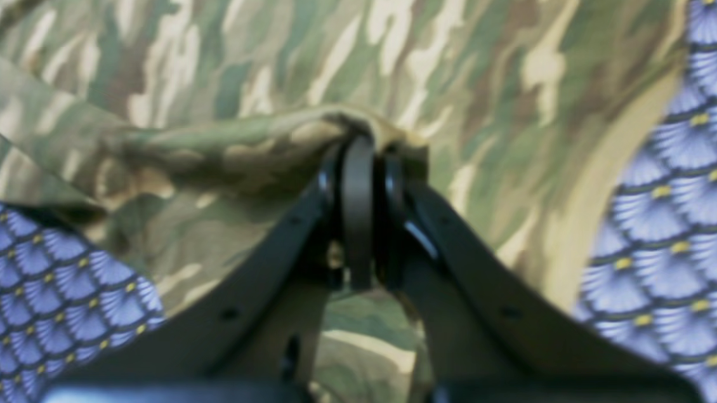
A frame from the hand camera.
Prompt: How far is the spot at pixel (683, 28) from me, looking through this camera?
Response: 16.0 cm

Prompt: From where this photo was taken, how far away is the spot at pixel (600, 61)?
Response: 16.7 cm

Prompt: Estimate the camera's range to the spot at pixel (280, 253).
Response: 7.4 cm

Prompt: Compared with the spot at pixel (636, 339), is the spot at pixel (44, 332) closer to the camera?
Response: no

Prompt: Checking: how far is the spot at pixel (309, 47) from my camera right now?
Response: 20.1 cm

Prompt: how about the spot at pixel (325, 41), is it farther than 40 cm from the camera
Response: no

